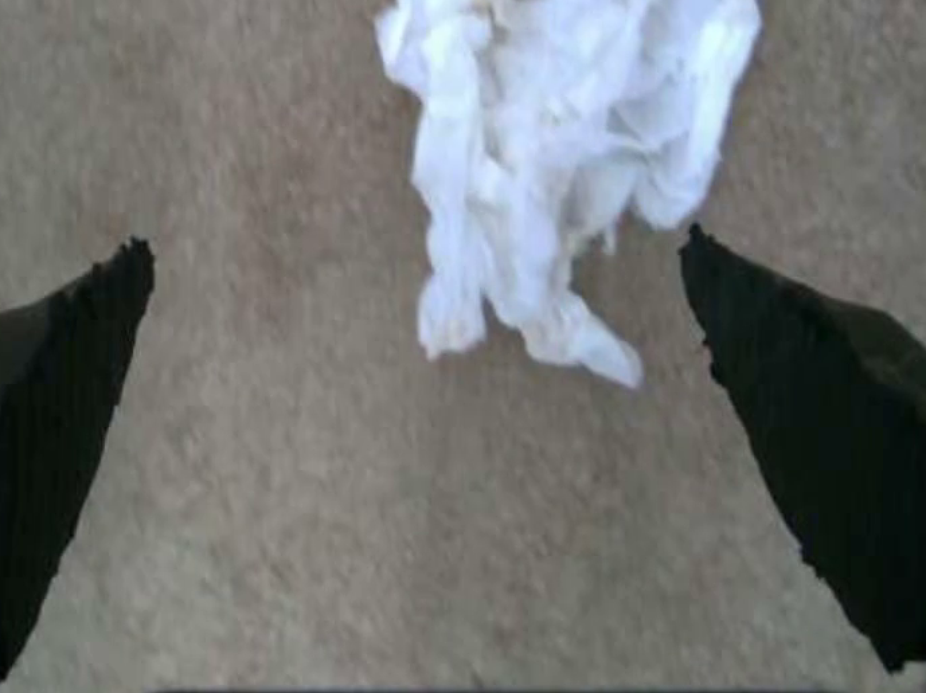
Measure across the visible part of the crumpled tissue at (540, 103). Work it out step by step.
Physical size: about 8.2 cm
Opposite edges: (378, 51), (718, 160)
Apparent size = sqrt((718 - 378)^2 + (160 - 51)^2) = 357 px
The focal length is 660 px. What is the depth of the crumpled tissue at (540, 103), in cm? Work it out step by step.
Distance from the camera = focal length * physical size / apparent size = 660 * 8.2 / 357 = 15.2 cm
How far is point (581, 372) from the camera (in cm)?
17.0
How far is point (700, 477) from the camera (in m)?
0.164
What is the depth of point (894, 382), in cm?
7.7
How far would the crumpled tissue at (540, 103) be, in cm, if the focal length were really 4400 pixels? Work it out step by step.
Distance from the camera = focal length * physical size / apparent size = 4400 * 8.2 / 357 = 101.1 cm
